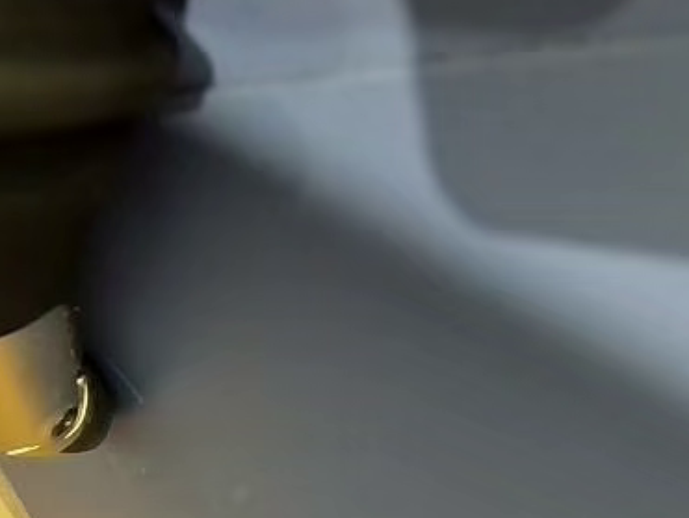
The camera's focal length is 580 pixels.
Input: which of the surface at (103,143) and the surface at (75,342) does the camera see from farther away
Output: the surface at (75,342)
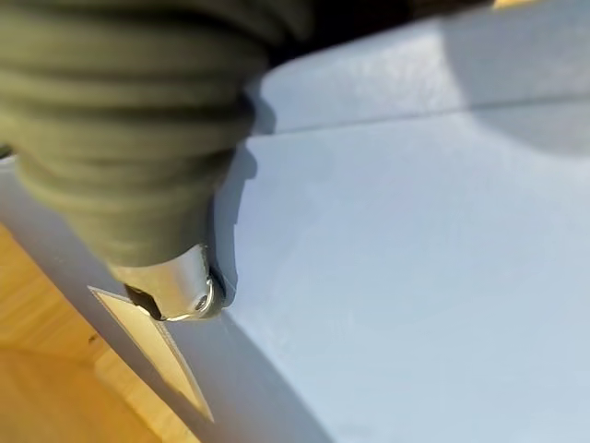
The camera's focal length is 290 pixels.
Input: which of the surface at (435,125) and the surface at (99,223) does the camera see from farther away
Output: the surface at (99,223)
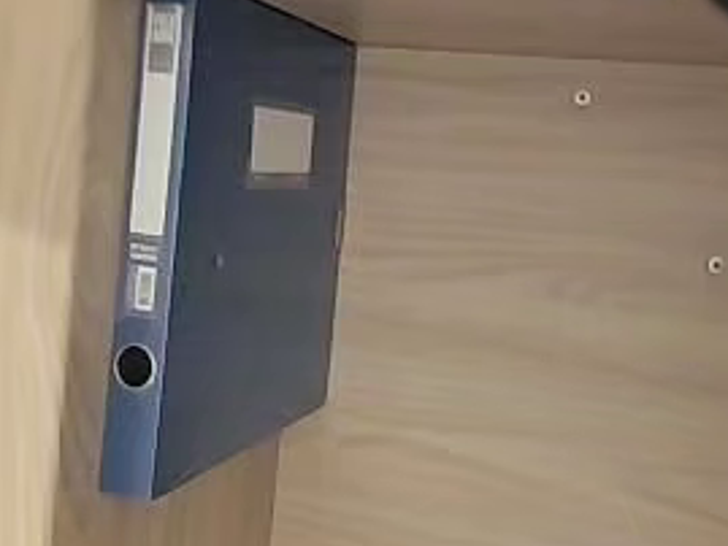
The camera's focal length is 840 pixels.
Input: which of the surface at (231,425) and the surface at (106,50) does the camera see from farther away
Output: the surface at (231,425)
